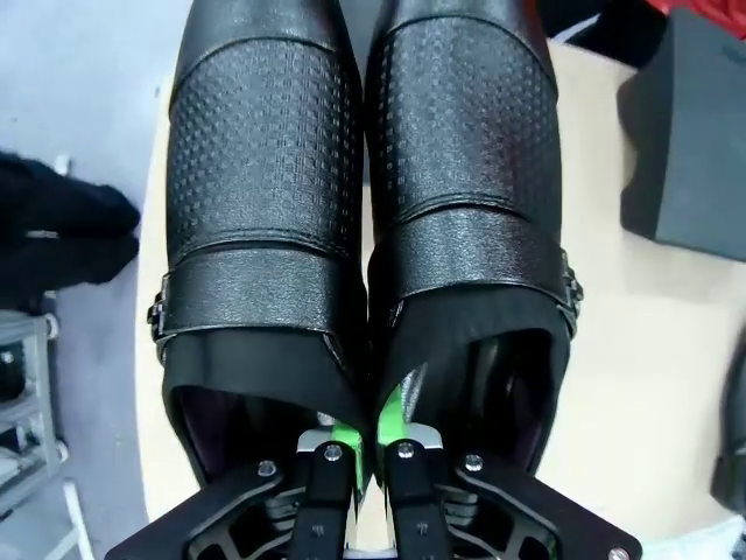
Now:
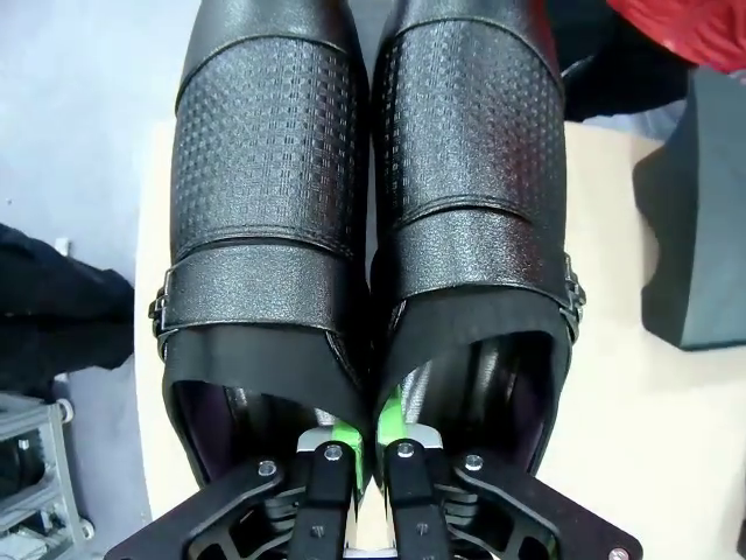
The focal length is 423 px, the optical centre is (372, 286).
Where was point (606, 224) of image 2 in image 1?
[590, 132]
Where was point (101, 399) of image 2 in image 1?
[88, 316]
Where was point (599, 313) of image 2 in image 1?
[580, 206]
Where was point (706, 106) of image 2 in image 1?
[683, 37]
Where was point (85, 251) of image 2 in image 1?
[86, 169]
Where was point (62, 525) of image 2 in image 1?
[37, 443]
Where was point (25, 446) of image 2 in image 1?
[7, 359]
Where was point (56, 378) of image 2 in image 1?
[44, 294]
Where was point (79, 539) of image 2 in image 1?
[53, 460]
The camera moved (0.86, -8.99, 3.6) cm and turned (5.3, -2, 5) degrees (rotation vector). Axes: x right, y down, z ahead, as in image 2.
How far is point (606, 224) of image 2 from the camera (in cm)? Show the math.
Match in image 1: (590, 132)
Lens distortion: too large to triangulate
Estimated depth ≈ 36.5 cm
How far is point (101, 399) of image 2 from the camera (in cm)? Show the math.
Match in image 1: (88, 316)
Lens distortion: too large to triangulate
Estimated depth ≈ 124.6 cm
